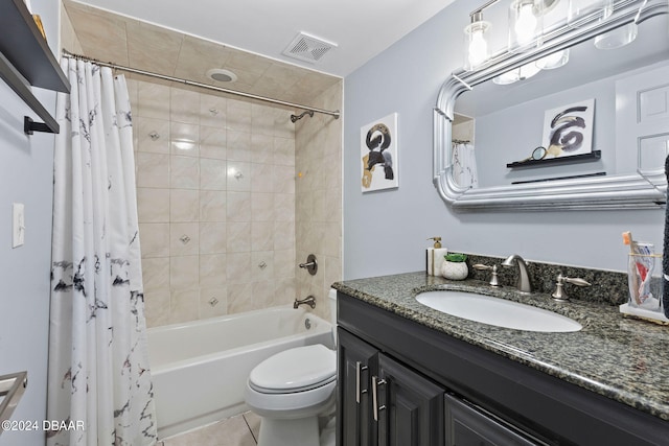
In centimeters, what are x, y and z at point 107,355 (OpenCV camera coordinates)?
(-105, 61, 140)

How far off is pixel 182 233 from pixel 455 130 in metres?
2.05

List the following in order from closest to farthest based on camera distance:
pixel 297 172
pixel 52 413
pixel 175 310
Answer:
pixel 52 413
pixel 175 310
pixel 297 172

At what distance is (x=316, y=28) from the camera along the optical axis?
1.62m

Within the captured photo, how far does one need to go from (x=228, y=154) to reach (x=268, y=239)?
0.80m

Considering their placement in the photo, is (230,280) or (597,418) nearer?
(597,418)

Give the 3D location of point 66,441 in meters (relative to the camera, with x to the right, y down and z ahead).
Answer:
(-1.17, 0.95, 1.32)

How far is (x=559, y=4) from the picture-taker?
1042mm

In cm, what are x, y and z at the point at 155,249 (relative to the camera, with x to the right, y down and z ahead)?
(-134, 20, 227)

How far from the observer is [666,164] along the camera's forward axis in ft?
1.93

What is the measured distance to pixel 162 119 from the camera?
7.50 ft

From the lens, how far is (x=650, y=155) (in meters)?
0.84

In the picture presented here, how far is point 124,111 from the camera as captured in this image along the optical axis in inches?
61.2

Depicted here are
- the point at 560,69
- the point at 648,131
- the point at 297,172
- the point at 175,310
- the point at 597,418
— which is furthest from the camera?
the point at 297,172

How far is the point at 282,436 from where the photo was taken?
1.48 m

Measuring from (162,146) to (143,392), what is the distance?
1.65 meters

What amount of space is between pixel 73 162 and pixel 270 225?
153cm

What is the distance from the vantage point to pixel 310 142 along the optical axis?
257 centimetres

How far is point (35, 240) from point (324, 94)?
1965 mm

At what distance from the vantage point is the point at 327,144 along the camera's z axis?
2.35 meters

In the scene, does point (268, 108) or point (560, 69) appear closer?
point (560, 69)

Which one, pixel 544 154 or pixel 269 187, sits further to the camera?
pixel 269 187

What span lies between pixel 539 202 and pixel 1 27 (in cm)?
154
